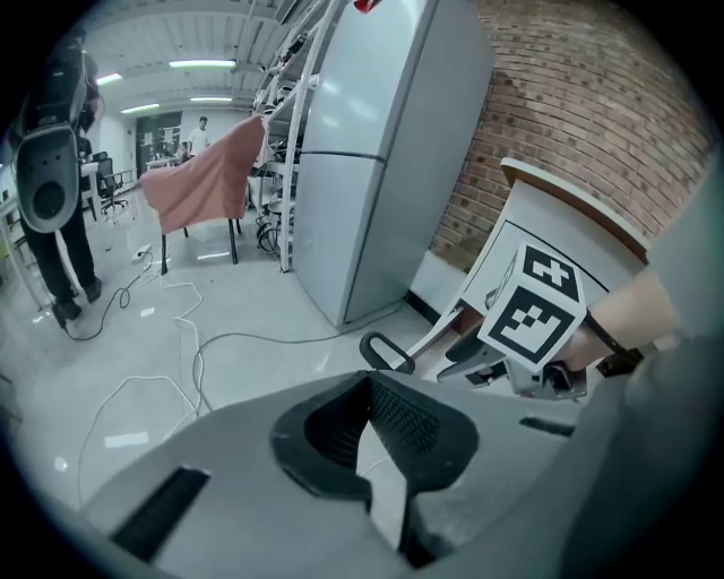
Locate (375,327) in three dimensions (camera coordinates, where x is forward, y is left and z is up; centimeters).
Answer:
(85.0, -6.3, -20.0)

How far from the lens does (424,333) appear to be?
905 mm

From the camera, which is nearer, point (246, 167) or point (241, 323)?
point (241, 323)

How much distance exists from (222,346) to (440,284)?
1092 millimetres

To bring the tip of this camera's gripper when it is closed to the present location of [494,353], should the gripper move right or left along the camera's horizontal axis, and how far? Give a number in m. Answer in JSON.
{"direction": "right", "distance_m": 0.125}

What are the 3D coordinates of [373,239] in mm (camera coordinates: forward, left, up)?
(565, -38, 166)

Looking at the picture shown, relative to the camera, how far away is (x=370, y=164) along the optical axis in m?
0.391

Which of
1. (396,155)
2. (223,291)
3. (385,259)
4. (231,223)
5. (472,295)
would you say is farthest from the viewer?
(231,223)

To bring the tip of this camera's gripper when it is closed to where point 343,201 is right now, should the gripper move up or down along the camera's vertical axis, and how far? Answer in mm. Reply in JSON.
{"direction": "up", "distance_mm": 327}

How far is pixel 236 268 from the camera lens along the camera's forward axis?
0.938m

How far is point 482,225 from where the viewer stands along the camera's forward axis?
2.307 feet

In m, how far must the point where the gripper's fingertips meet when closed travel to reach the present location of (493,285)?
0.337

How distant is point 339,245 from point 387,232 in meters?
0.177

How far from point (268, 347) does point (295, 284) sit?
43.7 cm

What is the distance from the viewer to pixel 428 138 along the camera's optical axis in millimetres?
430

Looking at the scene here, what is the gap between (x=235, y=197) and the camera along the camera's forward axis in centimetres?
82.2

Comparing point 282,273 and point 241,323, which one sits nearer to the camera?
point 241,323

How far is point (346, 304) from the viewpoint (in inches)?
27.57

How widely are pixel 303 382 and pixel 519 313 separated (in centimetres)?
63.7

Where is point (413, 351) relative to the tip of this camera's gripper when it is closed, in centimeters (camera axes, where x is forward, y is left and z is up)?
(23.1, -10.0, -8.0)

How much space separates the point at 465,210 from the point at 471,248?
193 millimetres

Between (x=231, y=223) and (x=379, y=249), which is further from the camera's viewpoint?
(x=231, y=223)

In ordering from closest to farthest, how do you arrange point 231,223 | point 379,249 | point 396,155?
1. point 396,155
2. point 379,249
3. point 231,223

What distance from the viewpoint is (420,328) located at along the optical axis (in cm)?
92.4

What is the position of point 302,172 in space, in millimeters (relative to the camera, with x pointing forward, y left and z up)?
(663, 270, 524)

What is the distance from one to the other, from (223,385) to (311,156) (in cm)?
91.8

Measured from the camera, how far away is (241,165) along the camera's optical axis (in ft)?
2.390
